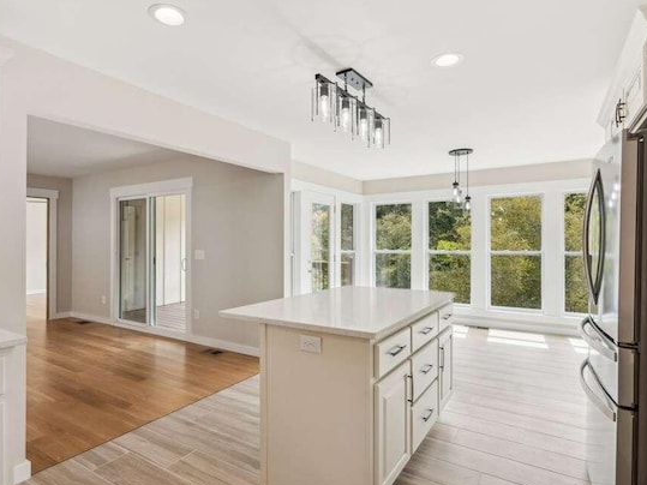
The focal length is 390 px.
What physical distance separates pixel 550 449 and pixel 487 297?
368cm

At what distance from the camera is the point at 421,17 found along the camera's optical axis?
6.42 ft

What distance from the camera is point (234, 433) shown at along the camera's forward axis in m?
2.65

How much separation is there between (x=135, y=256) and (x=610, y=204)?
5.77m

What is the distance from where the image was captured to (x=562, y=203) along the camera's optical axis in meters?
5.52

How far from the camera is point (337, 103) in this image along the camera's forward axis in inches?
99.8

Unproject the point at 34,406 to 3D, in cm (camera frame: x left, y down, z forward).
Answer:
(227, 129, 299)

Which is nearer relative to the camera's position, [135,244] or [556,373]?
[556,373]

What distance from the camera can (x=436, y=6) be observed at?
6.13ft

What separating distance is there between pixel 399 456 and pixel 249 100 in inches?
105

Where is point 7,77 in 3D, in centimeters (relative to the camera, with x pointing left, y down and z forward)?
(171, -89, 208)

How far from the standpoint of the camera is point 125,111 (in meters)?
2.68

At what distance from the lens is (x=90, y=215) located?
20.1 ft

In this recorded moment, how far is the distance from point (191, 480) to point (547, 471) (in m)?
2.02

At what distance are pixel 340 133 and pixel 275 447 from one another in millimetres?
3031

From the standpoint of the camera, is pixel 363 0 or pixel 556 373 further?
pixel 556 373

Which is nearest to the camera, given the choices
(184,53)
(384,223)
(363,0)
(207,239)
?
(363,0)

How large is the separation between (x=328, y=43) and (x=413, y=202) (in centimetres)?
469

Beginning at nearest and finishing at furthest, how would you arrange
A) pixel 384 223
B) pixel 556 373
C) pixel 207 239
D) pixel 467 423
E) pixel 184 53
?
pixel 184 53
pixel 467 423
pixel 556 373
pixel 207 239
pixel 384 223

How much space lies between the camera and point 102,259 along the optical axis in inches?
234

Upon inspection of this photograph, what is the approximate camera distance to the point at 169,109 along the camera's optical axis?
2996 millimetres

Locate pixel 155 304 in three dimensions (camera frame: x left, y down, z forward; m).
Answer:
(2.46, 0.90, 5.61)

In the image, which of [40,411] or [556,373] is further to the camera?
[556,373]
